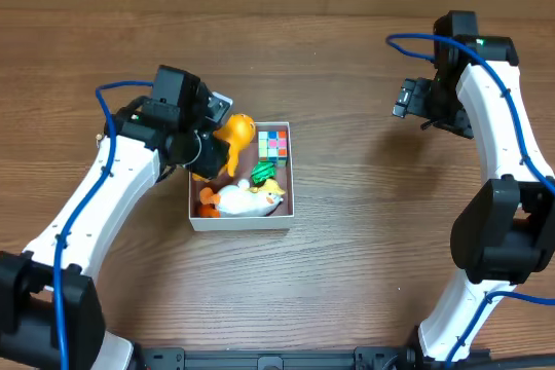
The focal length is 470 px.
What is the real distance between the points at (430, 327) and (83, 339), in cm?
48.2
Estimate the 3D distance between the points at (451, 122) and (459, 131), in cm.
2.1
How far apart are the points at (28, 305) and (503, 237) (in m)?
0.495
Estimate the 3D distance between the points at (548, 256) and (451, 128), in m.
0.314
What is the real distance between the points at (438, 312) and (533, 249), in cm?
18.5
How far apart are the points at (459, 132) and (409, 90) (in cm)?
11.0
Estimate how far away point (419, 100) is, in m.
0.789
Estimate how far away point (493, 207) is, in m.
0.488
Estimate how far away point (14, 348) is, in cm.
43.5
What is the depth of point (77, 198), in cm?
47.5
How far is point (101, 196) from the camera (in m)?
0.479
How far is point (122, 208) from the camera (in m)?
0.499
